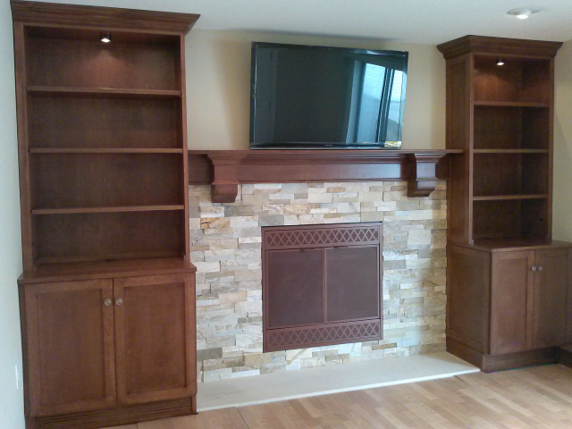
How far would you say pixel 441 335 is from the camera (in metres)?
4.20

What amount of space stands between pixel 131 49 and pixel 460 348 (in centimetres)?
303

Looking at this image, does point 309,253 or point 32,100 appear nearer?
point 32,100

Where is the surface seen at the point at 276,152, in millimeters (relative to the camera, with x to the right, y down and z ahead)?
(-59, -390, 3506)

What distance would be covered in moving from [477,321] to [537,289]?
46 centimetres

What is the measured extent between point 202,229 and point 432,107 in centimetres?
188

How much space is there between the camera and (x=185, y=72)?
3.38 m

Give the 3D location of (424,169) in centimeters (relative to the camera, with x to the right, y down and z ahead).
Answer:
(95, -31, 384)

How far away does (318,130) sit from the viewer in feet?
12.0

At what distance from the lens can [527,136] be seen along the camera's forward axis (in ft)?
13.9

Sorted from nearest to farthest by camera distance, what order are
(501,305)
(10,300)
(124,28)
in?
(10,300), (124,28), (501,305)

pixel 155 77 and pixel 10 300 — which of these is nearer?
pixel 10 300

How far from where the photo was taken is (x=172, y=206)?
326 cm

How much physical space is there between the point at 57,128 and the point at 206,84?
0.94 meters

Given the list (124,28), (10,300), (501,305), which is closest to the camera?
(10,300)

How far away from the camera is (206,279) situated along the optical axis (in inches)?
142

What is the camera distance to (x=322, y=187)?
12.5 ft

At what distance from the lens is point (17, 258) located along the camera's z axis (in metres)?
2.87

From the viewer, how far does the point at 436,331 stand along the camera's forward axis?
4184 mm

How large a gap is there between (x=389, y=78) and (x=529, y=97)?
123cm

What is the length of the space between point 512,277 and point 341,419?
5.07 ft

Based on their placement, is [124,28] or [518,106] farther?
[518,106]

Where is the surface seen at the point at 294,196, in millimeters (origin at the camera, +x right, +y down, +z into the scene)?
(57, -123, 3744)
